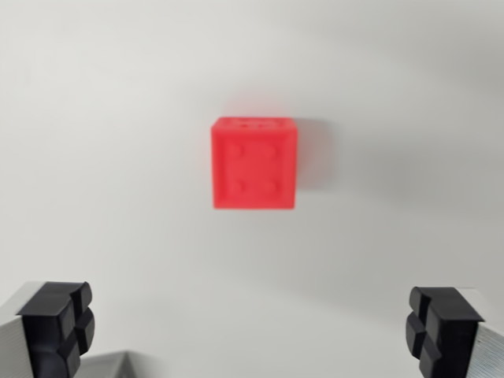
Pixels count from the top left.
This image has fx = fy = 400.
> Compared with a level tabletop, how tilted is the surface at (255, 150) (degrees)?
3 deg
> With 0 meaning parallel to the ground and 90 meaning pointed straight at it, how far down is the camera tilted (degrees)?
74 deg
